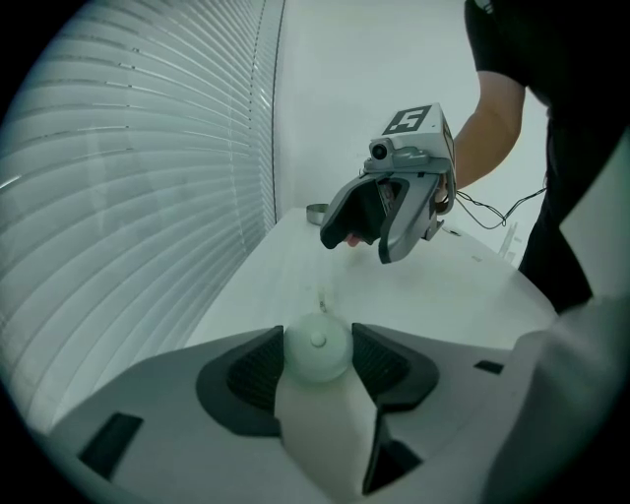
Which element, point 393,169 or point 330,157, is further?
point 330,157

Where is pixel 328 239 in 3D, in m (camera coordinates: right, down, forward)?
(0.013, -0.012, 0.150)

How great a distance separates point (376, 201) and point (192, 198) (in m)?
0.25

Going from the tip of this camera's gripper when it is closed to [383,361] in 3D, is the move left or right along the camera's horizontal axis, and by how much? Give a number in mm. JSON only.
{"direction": "right", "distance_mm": 25}

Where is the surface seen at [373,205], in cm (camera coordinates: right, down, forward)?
(6.8, -5.4, 16.3)

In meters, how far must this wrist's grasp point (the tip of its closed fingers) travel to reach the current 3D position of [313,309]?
0.04

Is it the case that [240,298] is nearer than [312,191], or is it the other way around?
[240,298]

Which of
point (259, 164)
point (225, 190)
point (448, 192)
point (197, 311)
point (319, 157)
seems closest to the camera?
point (448, 192)

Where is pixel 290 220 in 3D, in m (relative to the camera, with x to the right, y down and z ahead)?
(-0.061, -0.076, 0.365)

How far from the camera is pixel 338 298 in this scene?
161 millimetres

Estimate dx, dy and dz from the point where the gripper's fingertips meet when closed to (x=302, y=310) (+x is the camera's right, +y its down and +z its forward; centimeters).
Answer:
(-2.1, 0.7, 3.6)

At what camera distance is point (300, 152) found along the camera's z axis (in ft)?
1.93

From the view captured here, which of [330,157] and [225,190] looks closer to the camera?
[225,190]

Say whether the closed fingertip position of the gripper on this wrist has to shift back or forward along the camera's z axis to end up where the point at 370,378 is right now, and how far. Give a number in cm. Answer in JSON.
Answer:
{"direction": "back", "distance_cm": 4.6}

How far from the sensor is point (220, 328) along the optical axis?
0.393ft

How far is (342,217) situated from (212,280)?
23.9cm

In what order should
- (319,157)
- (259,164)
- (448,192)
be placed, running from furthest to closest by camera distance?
(319,157) → (259,164) → (448,192)

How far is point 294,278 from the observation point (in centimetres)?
18.8

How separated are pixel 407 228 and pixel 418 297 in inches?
4.54

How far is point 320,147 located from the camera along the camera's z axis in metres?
0.58

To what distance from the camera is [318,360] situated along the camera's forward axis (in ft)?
0.28

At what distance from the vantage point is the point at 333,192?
0.68m

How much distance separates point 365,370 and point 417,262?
0.22m

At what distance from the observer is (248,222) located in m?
0.36

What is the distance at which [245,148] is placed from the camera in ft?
0.95

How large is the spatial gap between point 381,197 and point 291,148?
60.3 centimetres

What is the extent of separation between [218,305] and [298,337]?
10.5 centimetres
